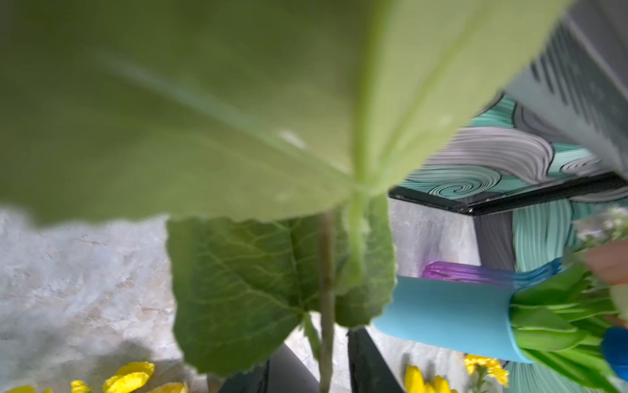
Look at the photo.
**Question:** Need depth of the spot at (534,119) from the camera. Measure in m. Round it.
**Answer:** That's 0.33 meters.

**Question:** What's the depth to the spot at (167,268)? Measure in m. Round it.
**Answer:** It's 0.29 meters away.

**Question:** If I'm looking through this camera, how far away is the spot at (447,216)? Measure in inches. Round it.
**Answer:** 23 inches or so.

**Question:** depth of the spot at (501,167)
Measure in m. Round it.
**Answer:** Around 0.47 meters.

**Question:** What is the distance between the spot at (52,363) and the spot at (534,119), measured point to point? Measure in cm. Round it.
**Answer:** My estimate is 68 centimeters.

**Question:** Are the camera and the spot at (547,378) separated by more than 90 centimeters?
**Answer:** No

